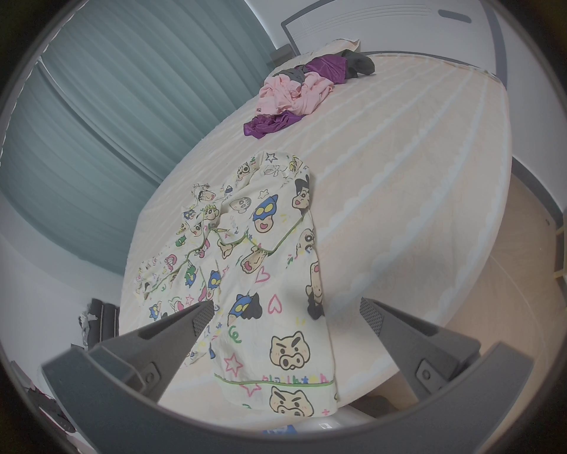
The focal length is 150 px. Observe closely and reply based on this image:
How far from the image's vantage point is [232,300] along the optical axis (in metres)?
0.192

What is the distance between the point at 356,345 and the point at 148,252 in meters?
0.717

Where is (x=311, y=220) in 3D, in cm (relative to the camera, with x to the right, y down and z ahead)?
(3.8, -0.9, 20.4)

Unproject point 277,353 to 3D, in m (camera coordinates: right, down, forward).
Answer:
(-0.006, 0.133, 0.133)

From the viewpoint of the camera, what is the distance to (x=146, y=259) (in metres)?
0.468

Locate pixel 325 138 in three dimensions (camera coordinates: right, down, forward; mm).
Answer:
(87, -182, 281)

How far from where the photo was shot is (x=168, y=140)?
1086mm

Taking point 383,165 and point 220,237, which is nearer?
point 383,165

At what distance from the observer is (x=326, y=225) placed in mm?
192

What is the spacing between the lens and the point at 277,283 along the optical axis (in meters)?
0.176

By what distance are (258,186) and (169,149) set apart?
1.481m

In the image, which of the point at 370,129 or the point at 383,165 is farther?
the point at 370,129

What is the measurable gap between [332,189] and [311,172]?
58 millimetres

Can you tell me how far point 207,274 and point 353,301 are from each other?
9.14 inches

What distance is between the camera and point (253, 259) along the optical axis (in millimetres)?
215

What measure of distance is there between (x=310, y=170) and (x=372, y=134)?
13.7cm

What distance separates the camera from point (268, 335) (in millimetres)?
147

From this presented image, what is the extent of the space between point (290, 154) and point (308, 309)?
24.3cm

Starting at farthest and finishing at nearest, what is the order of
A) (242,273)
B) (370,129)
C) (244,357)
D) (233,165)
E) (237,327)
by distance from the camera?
1. (233,165)
2. (370,129)
3. (242,273)
4. (237,327)
5. (244,357)

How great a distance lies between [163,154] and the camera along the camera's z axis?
1127 millimetres

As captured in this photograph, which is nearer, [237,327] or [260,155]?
[237,327]

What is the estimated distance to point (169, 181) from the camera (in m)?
0.863

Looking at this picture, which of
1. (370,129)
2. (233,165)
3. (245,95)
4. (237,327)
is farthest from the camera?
(245,95)
